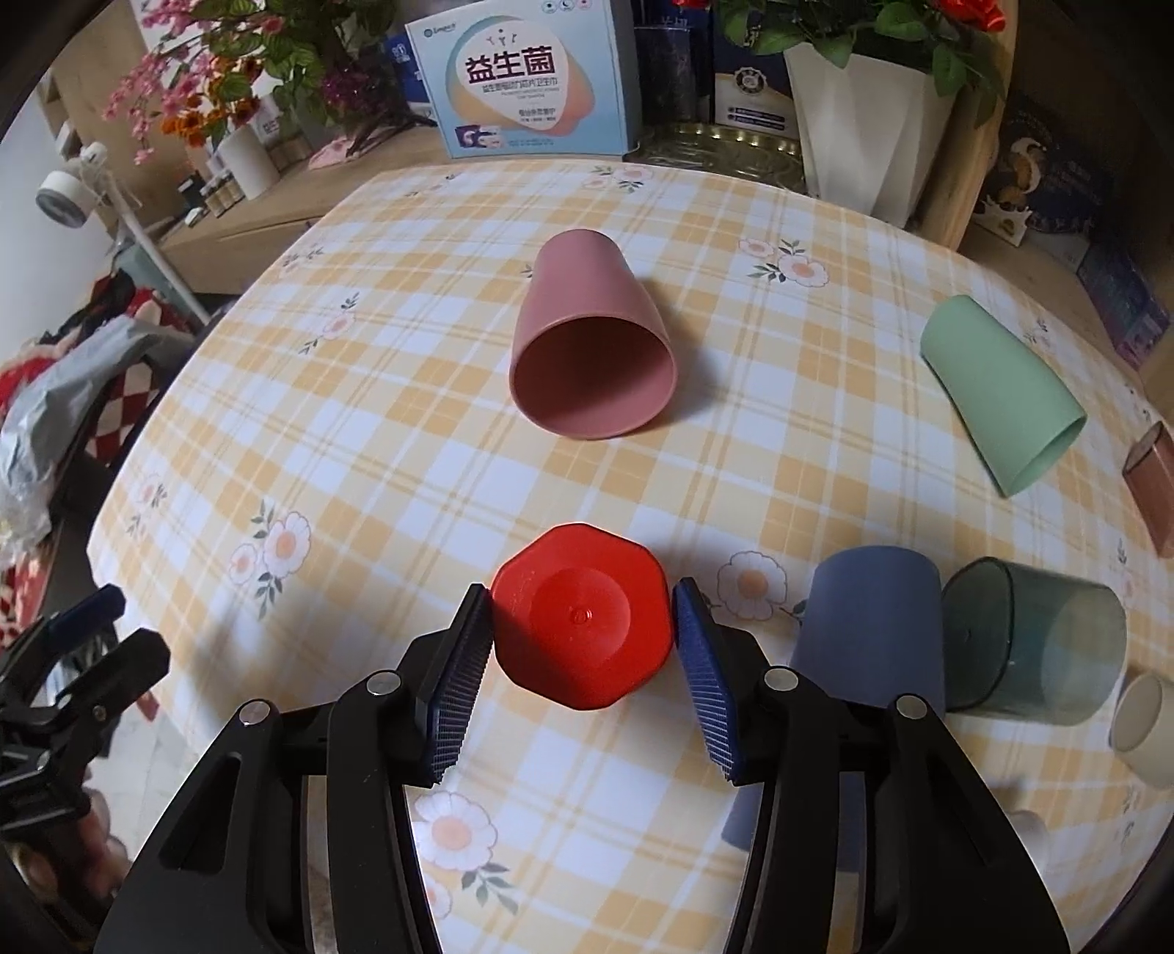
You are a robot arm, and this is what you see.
What's the minimum gripper opening that fits around the red cup seen at (580,604)? Give it in mm. Digits only.
Answer: 44
